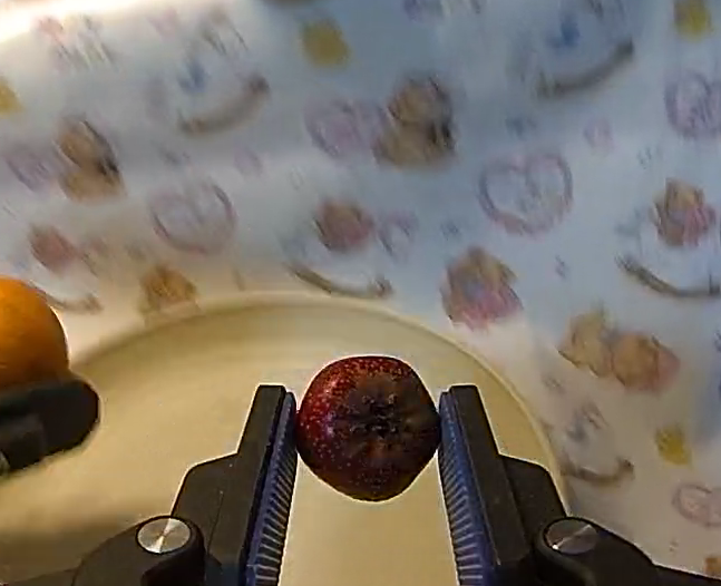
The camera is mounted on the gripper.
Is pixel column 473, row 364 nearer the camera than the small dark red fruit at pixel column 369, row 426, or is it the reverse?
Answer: The small dark red fruit at pixel column 369, row 426
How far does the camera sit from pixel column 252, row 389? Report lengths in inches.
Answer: 9.9 inches
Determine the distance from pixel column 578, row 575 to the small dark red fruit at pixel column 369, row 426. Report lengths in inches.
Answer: 1.9 inches
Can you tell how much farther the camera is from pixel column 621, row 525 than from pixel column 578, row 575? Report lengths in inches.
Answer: 5.3 inches
